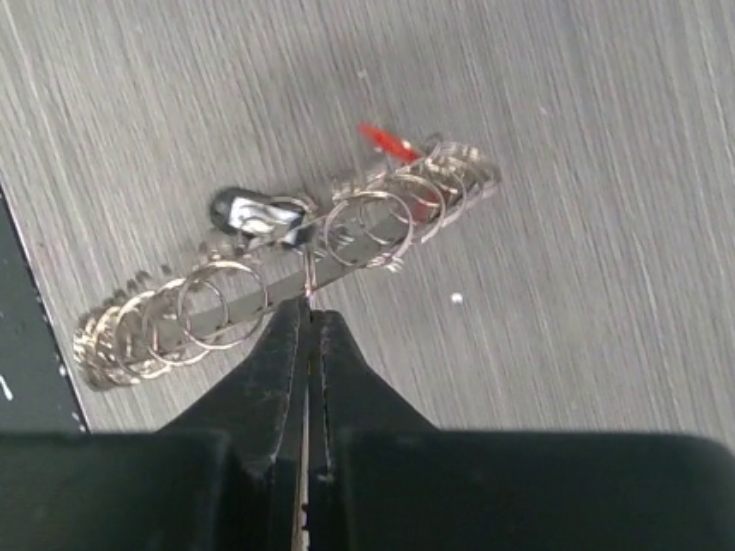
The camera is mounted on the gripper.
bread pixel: not found
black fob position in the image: (257, 211)
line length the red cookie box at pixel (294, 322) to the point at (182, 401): not visible
